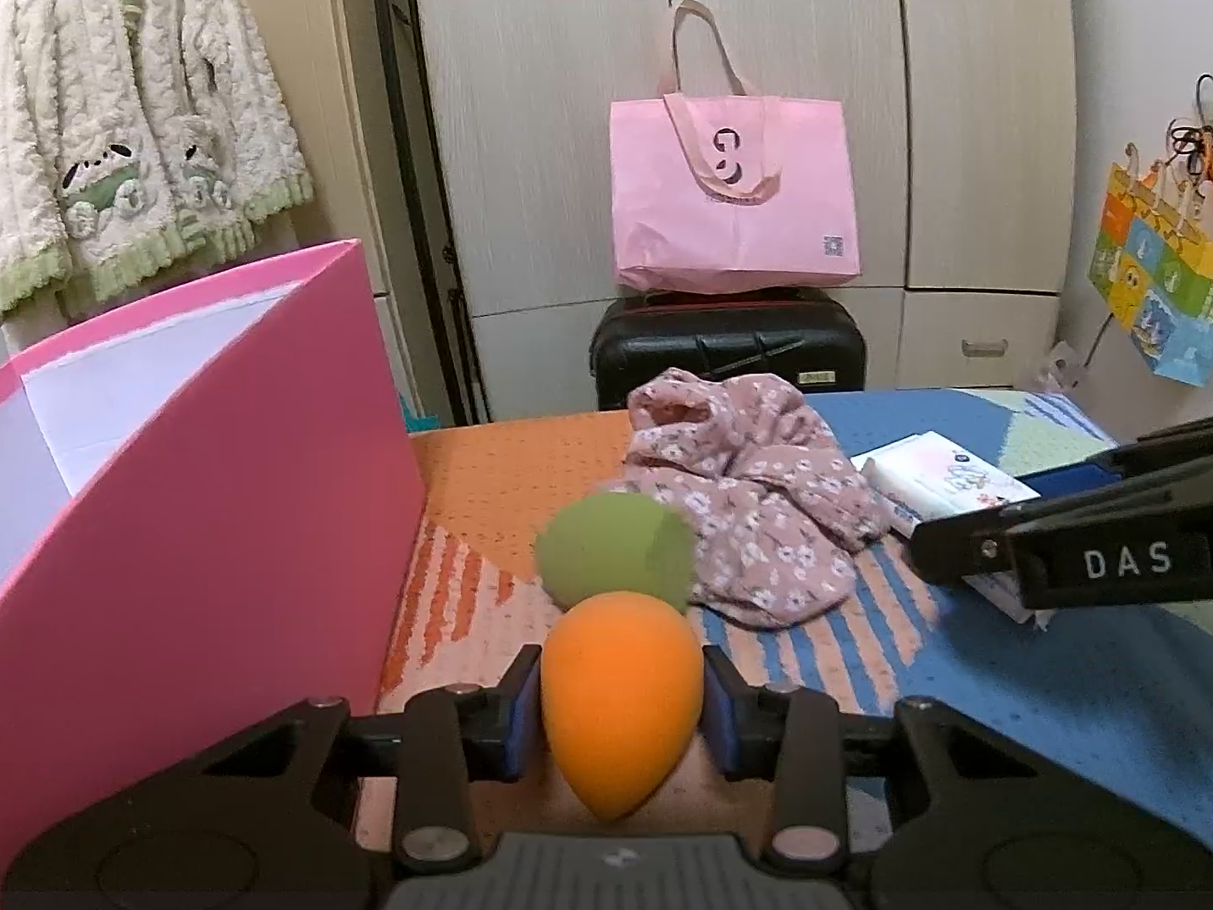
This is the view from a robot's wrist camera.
(1) I'm about to grab the orange makeup sponge seen at x=620, y=672. How wide is it? Give it in centimeters. Roughly is fine. Format: JSON
Solution: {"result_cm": 3}
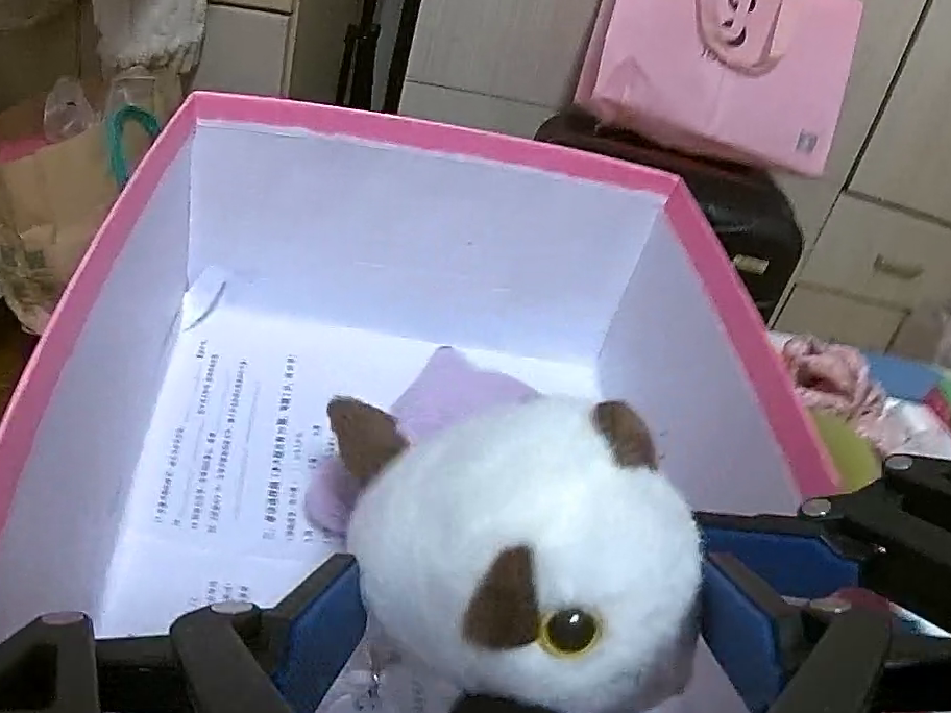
(2) I'm about to grab the white plush seen at x=527, y=474. How wide is it? Give it in centimeters. Roughly is fine. Format: JSON
Solution: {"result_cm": 7}
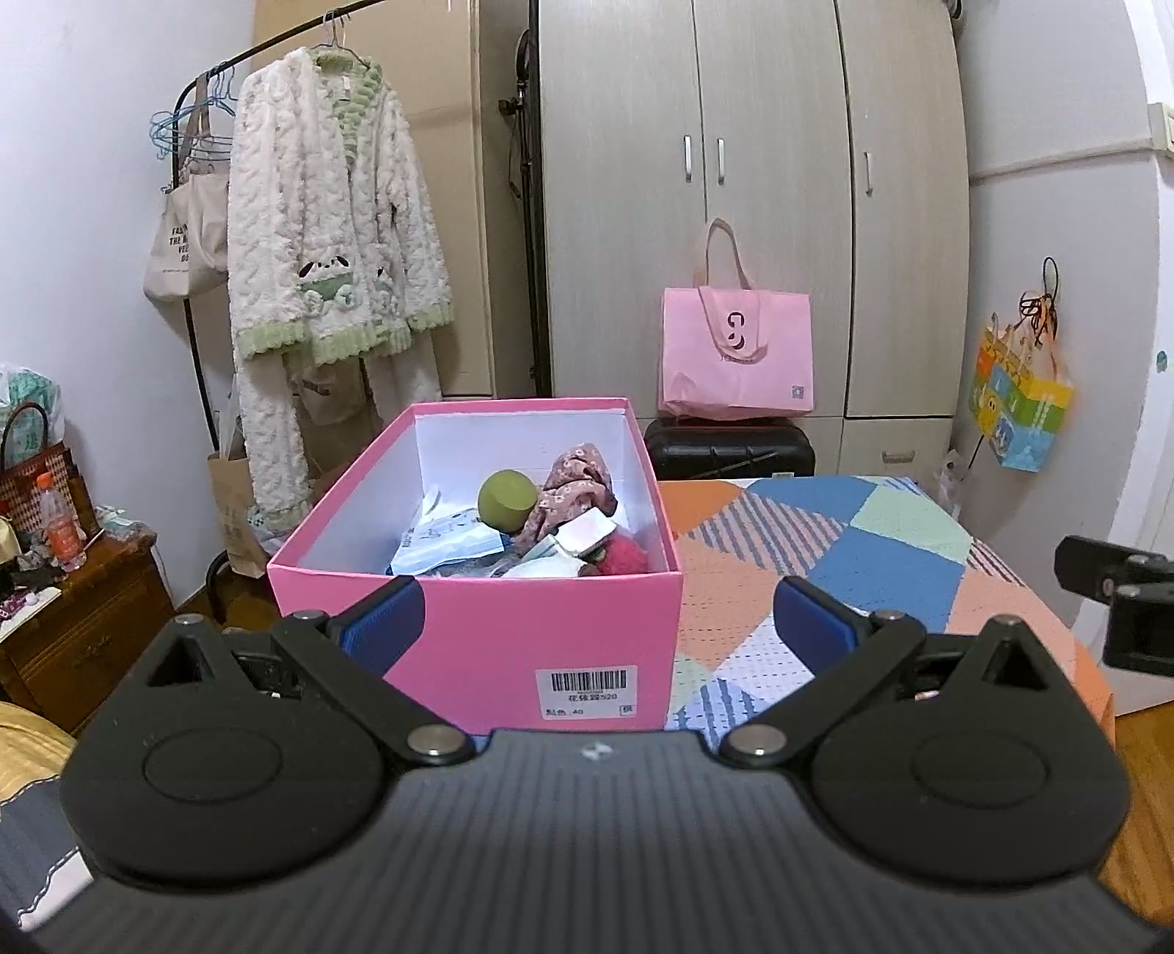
(3) I'm about to grab the green ball seen at x=507, y=498. How wide is it? Give it in centimeters. Roughly is fine. Format: JSON
Solution: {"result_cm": 4}
